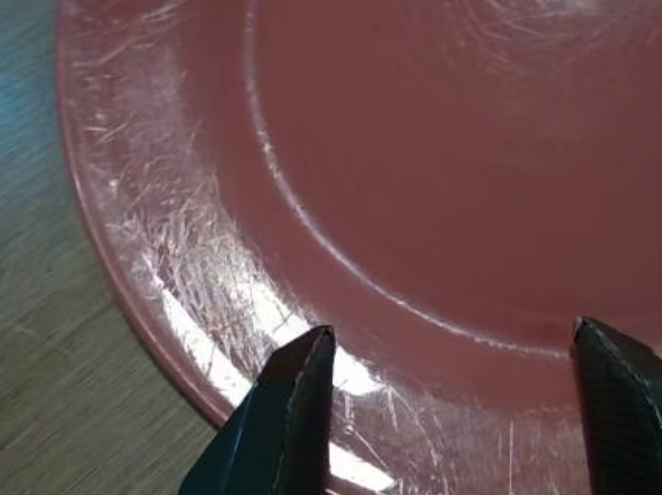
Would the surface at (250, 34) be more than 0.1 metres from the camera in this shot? yes
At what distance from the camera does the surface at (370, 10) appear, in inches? From where the picture was taken, the surface at (370, 10) is about 5 inches away.
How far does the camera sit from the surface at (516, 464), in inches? The surface at (516, 464) is at a depth of 4 inches.
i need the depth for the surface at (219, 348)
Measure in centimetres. Along the camera's viewing axis, the surface at (219, 348) is 11 centimetres out.
